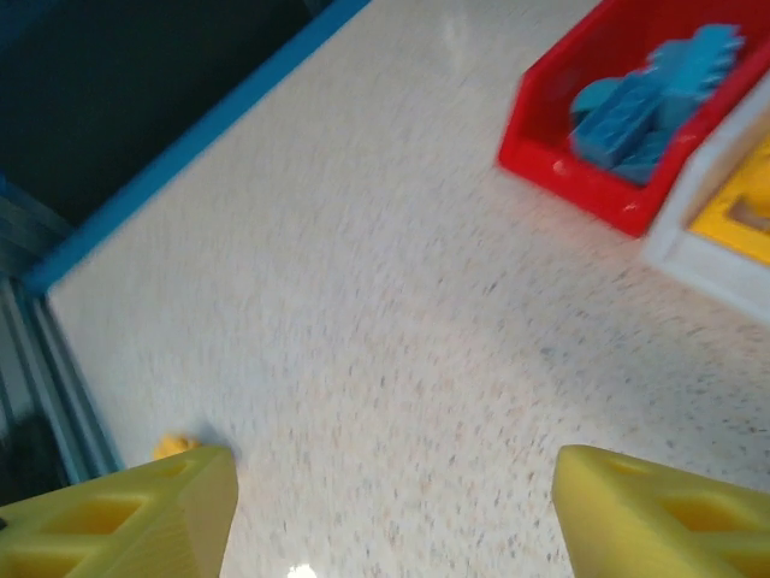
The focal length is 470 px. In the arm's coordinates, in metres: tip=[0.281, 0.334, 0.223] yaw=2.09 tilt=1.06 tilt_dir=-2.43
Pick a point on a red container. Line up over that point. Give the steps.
Red container: at (610, 42)
Spot straight below the gripper: (514, 546)
Offset right in the image ~ 0.126 m
Offset up in the image ~ 0.322 m
Image right, in the arm's axes = (cos(yaw), sin(yaw)) = (cos(2.09), sin(2.09)) = (-0.496, 0.868)
Image up, in the arm's axes = (-sin(yaw), cos(yaw)) = (-0.868, -0.496)
Move = offset right * image right + offset up * image up = 0.126 * (-0.496, 0.868) + 0.322 * (-0.868, -0.496) = (-0.342, -0.050) m
Goal = tip + move = (0.281, 0.334) + (-0.342, -0.050) = (-0.061, 0.284) m
Length of the move = sqrt((-0.342)**2 + (-0.050)**2) = 0.346 m
Lined up to begin with (within 0.02 m)? 0.346 >= 0.02, so no
